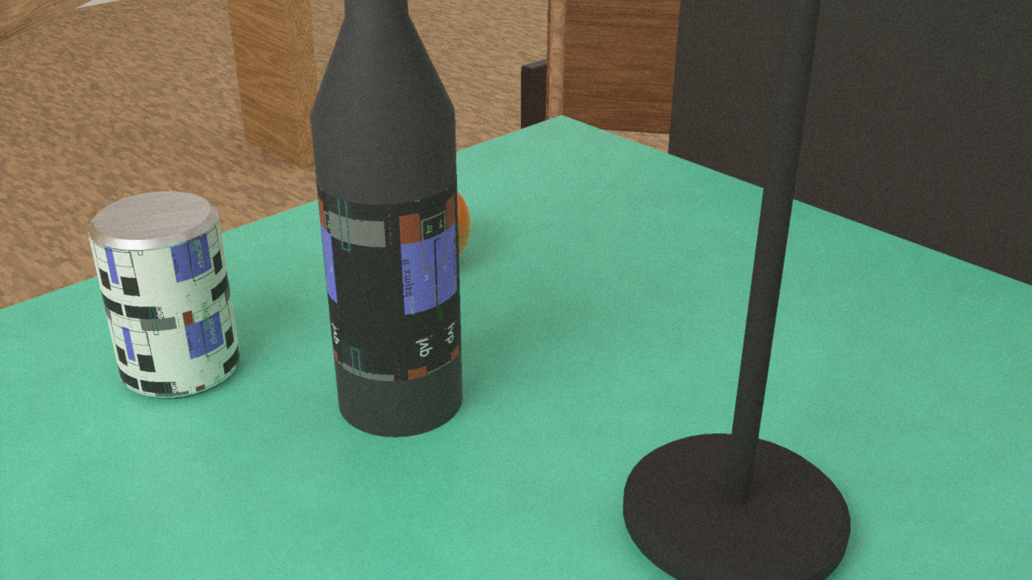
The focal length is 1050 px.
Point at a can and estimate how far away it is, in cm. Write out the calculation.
Pixel: (166, 293)
Edges: (146, 193), (191, 395)
Size in the image = √((191 - 146)² + (395 - 193)²) = 207 px
Physical size ≈ 12.6 cm
Depth = focal length · physical size / size in the image = 1050 · 12.6 / 207 = 63.9 cm
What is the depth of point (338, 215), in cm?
55.1
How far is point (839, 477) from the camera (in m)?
0.585
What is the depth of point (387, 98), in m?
0.520
